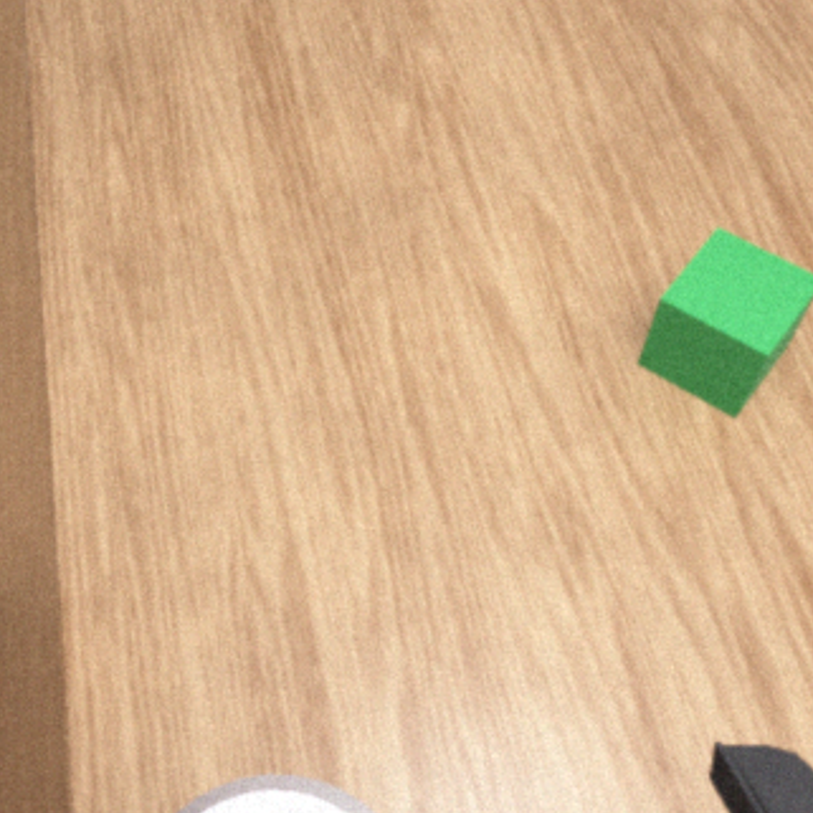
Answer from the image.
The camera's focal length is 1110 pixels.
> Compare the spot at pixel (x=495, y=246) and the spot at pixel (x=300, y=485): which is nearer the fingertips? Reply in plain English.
The spot at pixel (x=300, y=485) is nearest.
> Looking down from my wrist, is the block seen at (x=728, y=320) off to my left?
Nope
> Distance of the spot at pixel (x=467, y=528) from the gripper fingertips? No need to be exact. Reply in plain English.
The gap is 27 cm.
